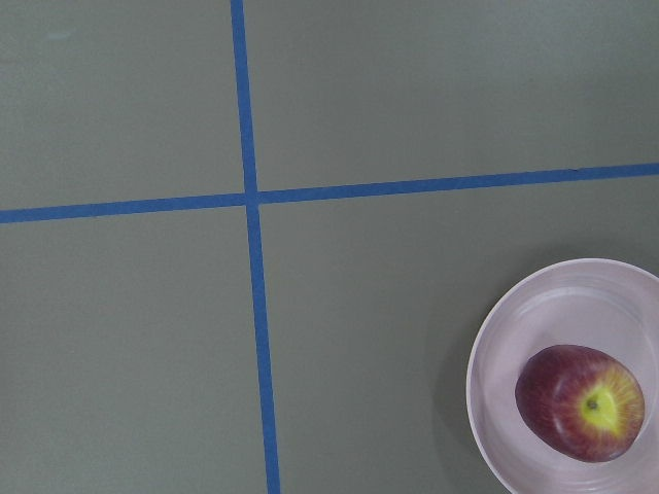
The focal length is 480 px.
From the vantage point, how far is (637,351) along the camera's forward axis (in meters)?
0.383

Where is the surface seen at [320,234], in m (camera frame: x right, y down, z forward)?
(-0.007, -0.012, 0.383)

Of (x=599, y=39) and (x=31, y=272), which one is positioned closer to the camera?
(x=31, y=272)

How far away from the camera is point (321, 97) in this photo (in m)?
0.388

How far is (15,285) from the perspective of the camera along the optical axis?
369mm

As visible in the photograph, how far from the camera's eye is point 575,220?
1.289 feet

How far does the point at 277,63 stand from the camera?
0.387 m

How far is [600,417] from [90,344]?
14.55 inches

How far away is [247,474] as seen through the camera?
1.217 ft

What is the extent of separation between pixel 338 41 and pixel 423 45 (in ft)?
0.232

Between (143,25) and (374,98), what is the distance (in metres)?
0.195

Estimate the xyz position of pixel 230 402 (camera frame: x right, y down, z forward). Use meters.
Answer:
(-0.077, 0.120, 0.372)

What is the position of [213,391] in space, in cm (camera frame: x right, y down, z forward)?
(-9.0, 11.1, 37.2)

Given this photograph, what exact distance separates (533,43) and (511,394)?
0.949 ft

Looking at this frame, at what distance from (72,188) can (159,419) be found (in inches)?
7.57

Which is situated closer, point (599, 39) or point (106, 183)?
point (106, 183)

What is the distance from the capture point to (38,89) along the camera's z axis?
0.377 m

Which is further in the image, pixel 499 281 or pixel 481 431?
pixel 499 281

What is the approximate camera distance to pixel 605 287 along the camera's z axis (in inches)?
14.93

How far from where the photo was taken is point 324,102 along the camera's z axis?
0.388 meters

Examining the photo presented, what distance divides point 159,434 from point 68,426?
2.73 inches
